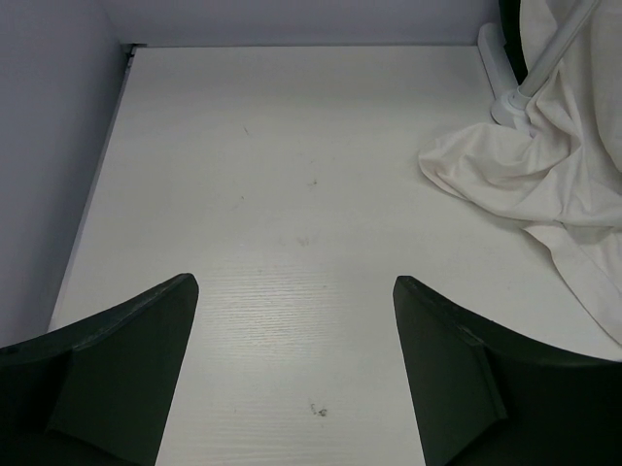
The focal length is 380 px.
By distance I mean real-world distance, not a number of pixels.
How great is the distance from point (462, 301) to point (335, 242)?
6.18 inches

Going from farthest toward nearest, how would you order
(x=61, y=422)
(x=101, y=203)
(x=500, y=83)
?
(x=500, y=83) > (x=101, y=203) > (x=61, y=422)

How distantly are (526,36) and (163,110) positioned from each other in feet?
1.682

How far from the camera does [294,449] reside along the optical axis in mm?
353

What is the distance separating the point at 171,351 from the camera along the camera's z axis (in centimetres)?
12.5

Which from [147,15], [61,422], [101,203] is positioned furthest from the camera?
[147,15]

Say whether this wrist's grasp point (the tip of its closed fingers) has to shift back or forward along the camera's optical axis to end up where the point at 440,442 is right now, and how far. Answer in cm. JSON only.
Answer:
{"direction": "back", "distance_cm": 5.2}

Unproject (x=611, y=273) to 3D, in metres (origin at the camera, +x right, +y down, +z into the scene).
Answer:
(0.354, 0.039, 0.436)

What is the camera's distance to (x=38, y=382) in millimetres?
65

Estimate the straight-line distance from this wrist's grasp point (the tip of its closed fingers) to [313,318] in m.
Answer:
0.272

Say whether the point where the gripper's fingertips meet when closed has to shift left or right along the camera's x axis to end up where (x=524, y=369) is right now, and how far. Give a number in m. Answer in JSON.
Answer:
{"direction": "right", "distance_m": 0.039}

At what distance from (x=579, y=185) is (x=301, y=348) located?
0.386m

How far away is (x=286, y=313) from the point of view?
16.32 inches

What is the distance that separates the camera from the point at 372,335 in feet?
1.323

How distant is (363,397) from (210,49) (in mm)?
575

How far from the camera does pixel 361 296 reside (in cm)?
42.3

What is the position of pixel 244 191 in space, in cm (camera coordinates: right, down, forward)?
(-8.1, -6.1, 48.9)

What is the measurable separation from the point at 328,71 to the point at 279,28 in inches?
4.88

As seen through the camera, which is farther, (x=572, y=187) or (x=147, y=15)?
(x=147, y=15)

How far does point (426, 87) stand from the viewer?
0.583m

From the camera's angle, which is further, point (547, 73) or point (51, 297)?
point (547, 73)

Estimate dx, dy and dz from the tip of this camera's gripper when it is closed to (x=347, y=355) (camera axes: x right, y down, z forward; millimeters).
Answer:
(47, 104, 244)

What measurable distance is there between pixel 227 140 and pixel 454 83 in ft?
1.186

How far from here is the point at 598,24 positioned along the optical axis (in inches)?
17.01

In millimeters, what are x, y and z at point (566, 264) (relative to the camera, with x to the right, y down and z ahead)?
(301, 29, 437)

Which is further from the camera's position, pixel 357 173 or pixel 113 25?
pixel 113 25

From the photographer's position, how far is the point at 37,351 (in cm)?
7.5
